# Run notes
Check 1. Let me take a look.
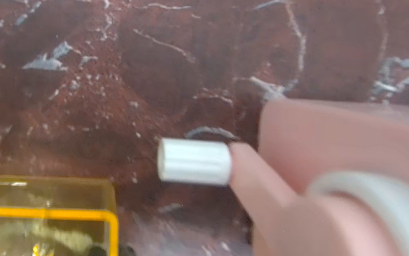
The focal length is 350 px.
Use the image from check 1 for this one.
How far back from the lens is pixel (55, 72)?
Approximately 10.8 cm
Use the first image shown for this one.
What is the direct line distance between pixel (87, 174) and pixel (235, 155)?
Approximately 4.9 cm
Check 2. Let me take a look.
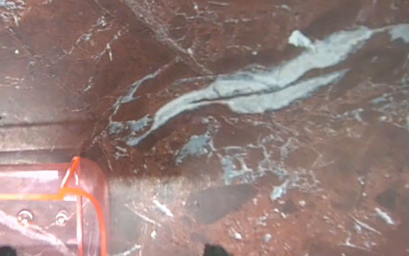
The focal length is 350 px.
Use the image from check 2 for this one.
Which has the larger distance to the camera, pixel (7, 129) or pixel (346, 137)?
Pixel (346, 137)
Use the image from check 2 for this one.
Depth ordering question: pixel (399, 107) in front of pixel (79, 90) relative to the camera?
No
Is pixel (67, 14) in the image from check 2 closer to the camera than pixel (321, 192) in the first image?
No
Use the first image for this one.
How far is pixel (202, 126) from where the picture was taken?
Approximately 12.6 cm
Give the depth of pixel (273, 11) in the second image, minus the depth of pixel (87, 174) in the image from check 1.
2.6 cm
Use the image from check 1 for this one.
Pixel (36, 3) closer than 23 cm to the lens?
Yes
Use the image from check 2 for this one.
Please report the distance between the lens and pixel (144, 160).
Approximately 14.7 cm
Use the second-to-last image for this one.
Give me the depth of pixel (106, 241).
Approximately 9.3 cm
